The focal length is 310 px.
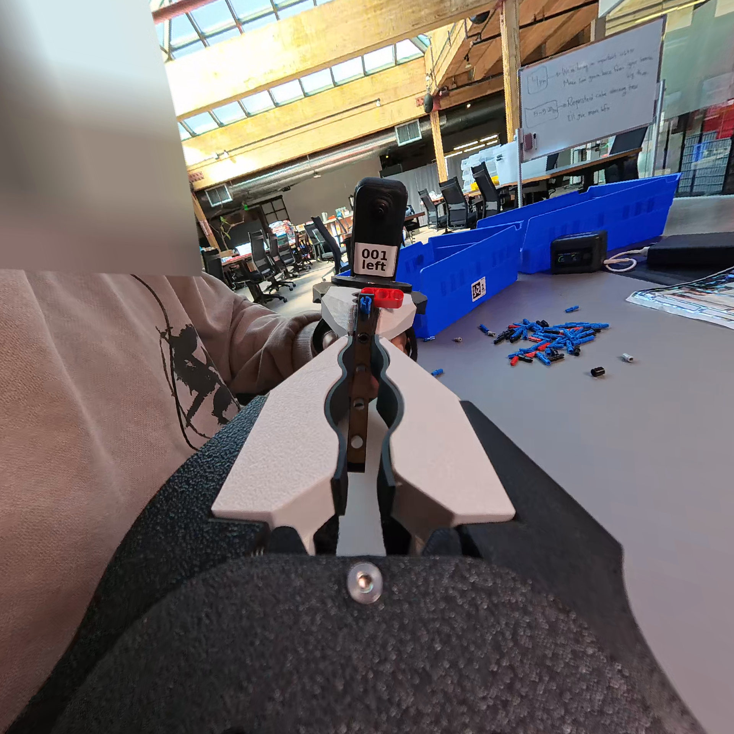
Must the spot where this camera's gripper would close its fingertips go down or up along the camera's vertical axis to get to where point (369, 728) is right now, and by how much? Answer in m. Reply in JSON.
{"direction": "down", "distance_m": 0.058}

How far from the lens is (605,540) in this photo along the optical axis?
161 millimetres

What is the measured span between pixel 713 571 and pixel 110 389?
0.344 m

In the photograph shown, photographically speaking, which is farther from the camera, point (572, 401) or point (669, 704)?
point (572, 401)

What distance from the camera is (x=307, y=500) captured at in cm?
6.7

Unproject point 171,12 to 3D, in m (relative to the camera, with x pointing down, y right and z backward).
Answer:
(-4.074, -2.240, -3.534)

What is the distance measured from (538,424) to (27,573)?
31.5cm

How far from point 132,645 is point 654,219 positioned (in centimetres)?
83.4

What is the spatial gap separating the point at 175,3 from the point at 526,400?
5737 millimetres

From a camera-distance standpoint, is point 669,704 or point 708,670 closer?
point 669,704

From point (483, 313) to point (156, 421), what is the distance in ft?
1.451

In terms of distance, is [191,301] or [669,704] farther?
[191,301]

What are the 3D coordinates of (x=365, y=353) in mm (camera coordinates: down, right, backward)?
(-6, -1, -142)

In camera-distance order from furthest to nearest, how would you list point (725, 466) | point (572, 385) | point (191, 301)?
point (191, 301) → point (572, 385) → point (725, 466)

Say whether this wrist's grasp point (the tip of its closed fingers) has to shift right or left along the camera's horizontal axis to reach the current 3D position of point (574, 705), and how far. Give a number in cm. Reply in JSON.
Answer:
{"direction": "right", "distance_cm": 2.6}

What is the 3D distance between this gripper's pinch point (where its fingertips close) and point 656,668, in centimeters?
13.0

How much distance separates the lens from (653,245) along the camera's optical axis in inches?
18.24

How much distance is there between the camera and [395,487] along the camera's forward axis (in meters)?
0.071

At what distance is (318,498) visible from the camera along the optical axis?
6.8 centimetres

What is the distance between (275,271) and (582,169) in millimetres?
3924

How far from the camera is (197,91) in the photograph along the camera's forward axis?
13.632 ft

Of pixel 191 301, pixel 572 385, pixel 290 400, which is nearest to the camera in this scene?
pixel 290 400

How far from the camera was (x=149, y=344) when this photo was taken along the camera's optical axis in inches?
10.00

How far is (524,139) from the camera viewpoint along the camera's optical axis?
2442 mm

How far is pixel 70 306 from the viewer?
20.1cm

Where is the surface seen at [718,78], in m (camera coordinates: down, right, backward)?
(-3.104, 3.783, -3.310)

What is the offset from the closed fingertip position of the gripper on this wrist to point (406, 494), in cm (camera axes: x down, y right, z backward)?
(4.3, 0.9, 8.3)
